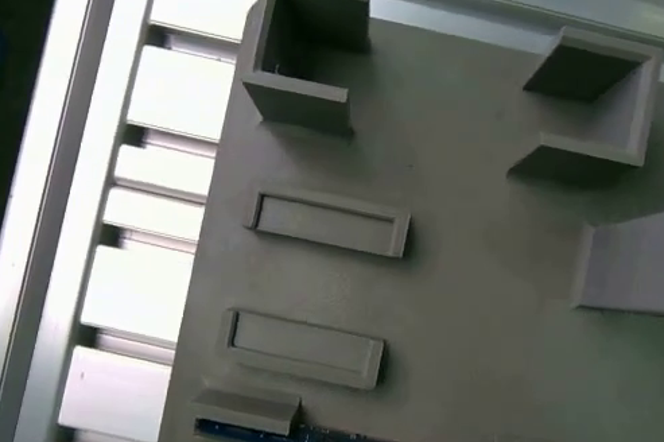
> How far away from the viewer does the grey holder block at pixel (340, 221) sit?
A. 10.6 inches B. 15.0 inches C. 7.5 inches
C.
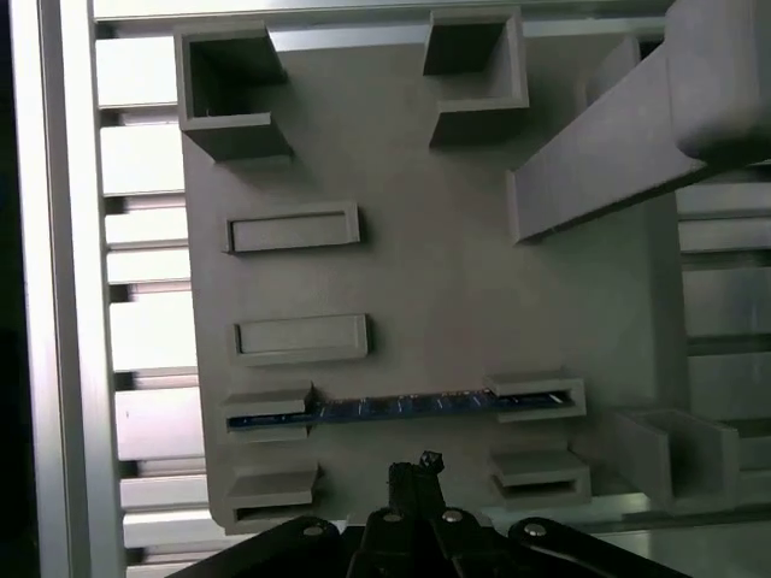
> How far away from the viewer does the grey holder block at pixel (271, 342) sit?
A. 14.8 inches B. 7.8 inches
B.
